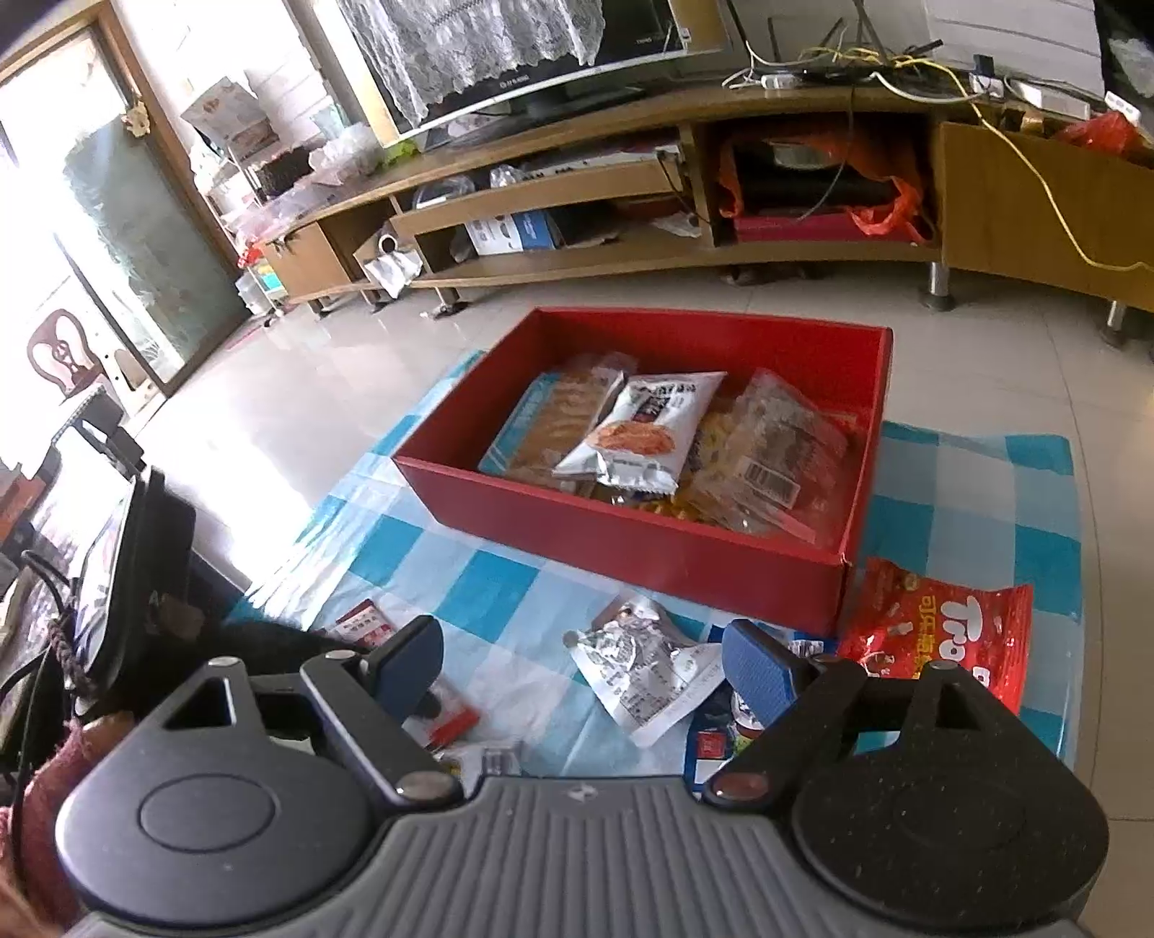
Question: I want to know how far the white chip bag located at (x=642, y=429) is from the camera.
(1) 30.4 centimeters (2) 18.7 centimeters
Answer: (1)

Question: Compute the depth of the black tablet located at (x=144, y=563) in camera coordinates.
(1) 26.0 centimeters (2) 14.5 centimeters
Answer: (2)

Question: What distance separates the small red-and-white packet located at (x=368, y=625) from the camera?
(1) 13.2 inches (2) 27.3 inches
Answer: (1)

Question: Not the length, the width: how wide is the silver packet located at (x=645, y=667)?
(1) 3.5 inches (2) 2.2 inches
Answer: (2)

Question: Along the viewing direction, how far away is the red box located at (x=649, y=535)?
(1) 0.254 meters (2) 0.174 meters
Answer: (1)

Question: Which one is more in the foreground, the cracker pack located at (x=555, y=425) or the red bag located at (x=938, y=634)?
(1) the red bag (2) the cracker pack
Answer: (1)

